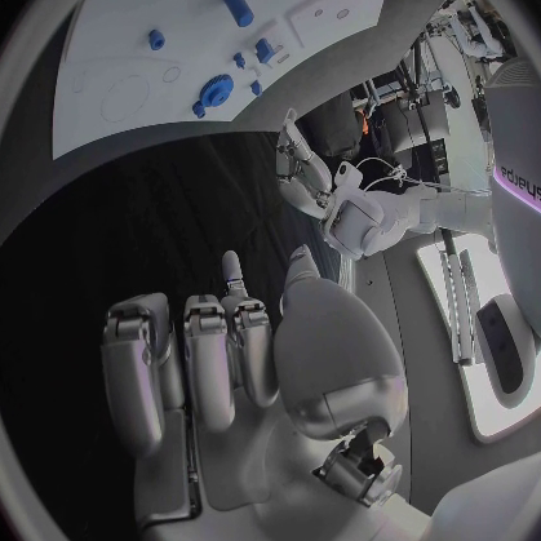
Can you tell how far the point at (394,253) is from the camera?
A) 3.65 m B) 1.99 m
B
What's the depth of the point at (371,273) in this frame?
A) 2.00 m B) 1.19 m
A
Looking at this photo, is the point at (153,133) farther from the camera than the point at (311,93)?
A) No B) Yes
A
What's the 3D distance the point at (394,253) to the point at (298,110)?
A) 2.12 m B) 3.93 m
A
